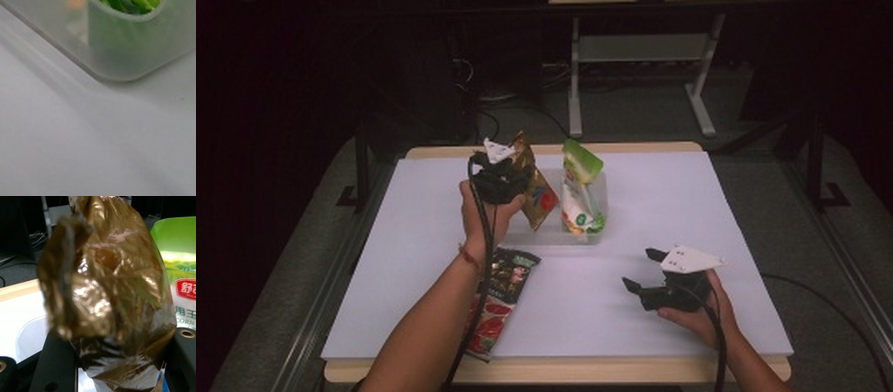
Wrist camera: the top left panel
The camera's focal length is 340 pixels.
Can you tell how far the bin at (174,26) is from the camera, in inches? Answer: Looks like 7.9 in.
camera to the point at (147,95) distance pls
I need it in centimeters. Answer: It's about 21.5 cm away.
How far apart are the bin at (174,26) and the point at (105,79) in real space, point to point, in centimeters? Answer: I'd say 5.1 cm.
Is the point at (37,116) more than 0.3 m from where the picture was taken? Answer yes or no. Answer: No
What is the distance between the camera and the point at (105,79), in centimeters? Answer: Around 21.9 cm.
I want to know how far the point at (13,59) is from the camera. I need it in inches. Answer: About 8.7 in from the camera.
